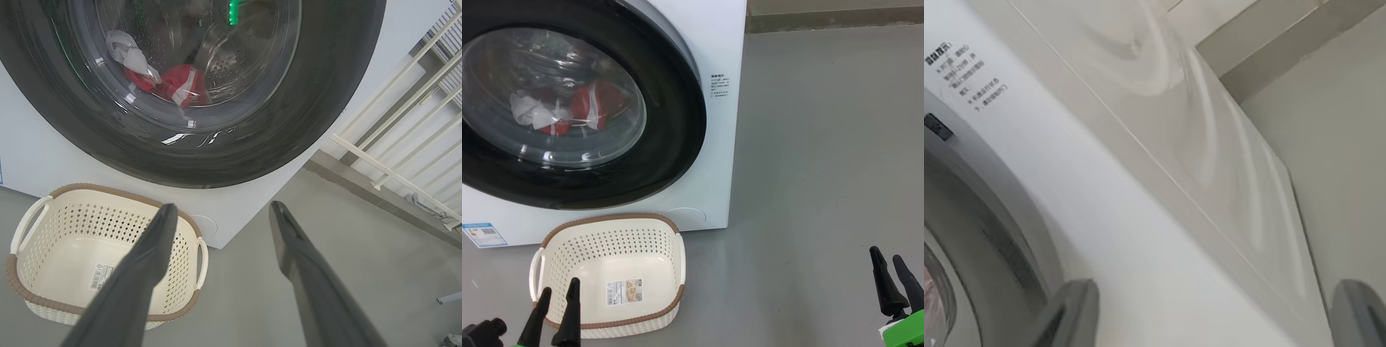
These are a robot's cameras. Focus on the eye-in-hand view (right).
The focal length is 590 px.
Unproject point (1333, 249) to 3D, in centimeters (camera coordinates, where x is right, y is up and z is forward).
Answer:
(22.5, -9.4, 72.4)

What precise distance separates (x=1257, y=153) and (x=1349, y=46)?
0.390 metres

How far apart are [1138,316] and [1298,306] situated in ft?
0.567

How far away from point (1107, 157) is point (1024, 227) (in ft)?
0.248

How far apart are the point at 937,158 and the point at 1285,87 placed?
0.822m

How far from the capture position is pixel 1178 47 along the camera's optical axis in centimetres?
70.5

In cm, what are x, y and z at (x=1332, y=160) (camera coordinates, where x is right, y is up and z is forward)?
(25.9, 1.8, 84.5)

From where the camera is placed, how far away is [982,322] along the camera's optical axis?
0.451 metres

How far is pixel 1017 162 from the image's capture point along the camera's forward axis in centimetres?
41.8

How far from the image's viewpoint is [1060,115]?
398 millimetres

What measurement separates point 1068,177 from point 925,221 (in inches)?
3.86

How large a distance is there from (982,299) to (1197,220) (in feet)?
0.570

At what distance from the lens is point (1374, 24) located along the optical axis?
3.328ft

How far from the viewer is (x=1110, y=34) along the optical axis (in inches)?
21.15

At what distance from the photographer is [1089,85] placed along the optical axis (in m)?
0.443

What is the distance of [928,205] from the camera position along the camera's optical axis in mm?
391

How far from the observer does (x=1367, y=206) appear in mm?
734

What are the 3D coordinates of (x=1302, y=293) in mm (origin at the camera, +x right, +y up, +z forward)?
(155, -125, 603)
